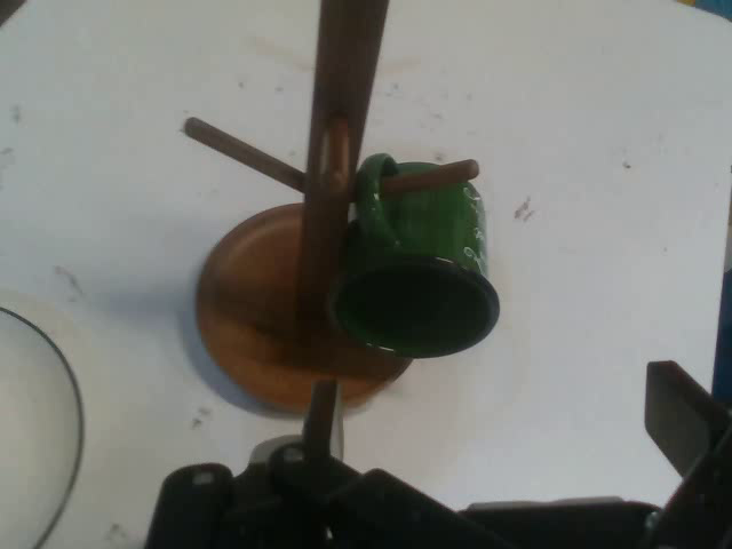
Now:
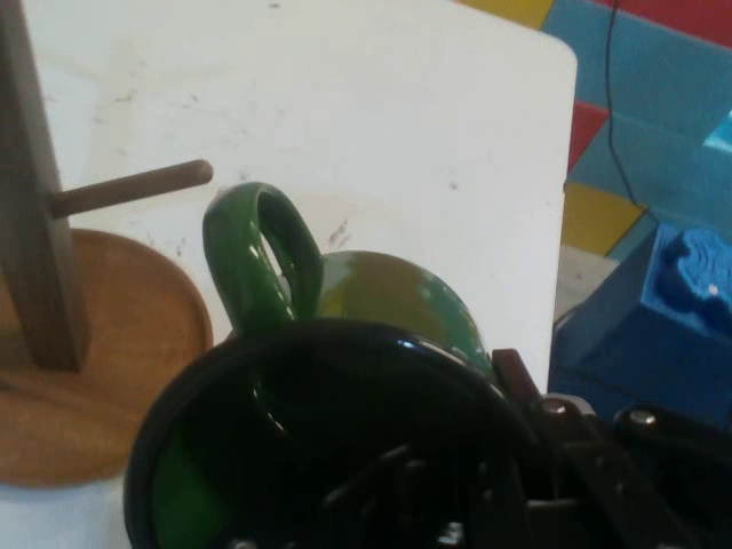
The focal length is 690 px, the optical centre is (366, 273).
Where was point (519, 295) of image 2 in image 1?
[689, 271]
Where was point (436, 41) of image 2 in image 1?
[608, 26]
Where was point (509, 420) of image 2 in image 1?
moved
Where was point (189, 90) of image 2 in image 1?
[389, 79]
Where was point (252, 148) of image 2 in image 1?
[444, 131]
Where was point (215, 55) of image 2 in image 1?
[410, 46]
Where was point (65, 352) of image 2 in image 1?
[321, 304]
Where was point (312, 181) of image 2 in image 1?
[498, 162]
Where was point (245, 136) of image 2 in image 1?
[438, 121]
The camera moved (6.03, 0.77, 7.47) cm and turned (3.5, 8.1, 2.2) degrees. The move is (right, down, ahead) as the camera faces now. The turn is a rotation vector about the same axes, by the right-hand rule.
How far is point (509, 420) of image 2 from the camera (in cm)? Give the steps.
Match in image 1: it moved, so can't triangulate
Depth ≈ 13.1 cm
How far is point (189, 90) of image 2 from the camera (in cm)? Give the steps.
Match in image 1: (389, 79)
Lens distortion: small
Without the rotation = (389, 79) rotated by (-3.5, -8.1, -2.2) degrees = (285, 124)
Shift in x = 285 - 189 = 96 px
Pixels from centre = 285 - 366 = -81 px
Depth = (focal length * move right - pixels from centre * move ahead) / shift = (690 * 6.03 - (-81) * 7.47) / 96 = (4160.7 - (-605.07)) / 96 = 4765.77 / 96 = 49.6 cm
